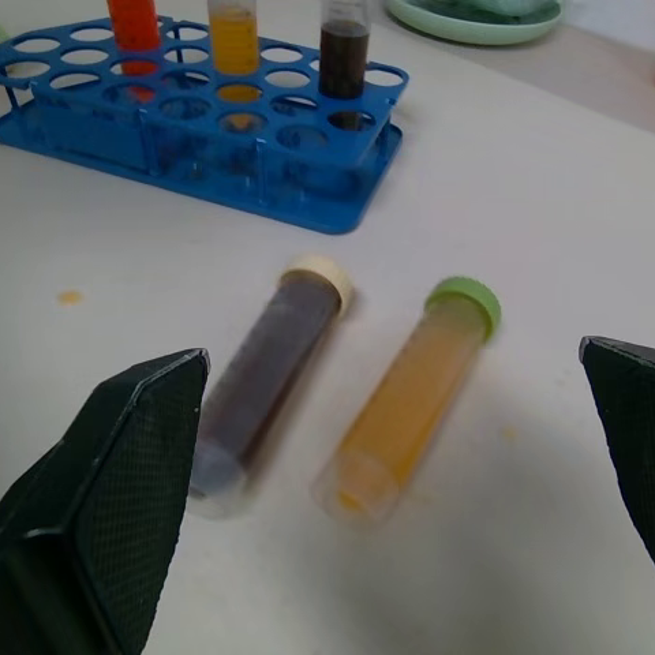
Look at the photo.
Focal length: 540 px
one word, left or right: which side of the green cap near <466, 287> is the blue rack near <274, 156> on in the picture? Answer in JSON. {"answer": "left"}
Looking at the gripper camera image, is the yellow test tube near <371, 467> narrower than 11 millimeters? Answer in JSON. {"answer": false}
Measured from the camera, is the blue rack near <274, 156> farther or closer than the yellow test tube near <371, 467>? Answer in JSON. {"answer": "farther"}
If you start at the yellow test tube near <371, 467> and move toward the green cap near <466, 287> in the picture, do you go down or up? Answer in JSON. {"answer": "up"}
To drag the green cap near <466, 287> across to the blue rack near <274, 156>, does it go up or down in the image? Answer in JSON. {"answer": "up"}
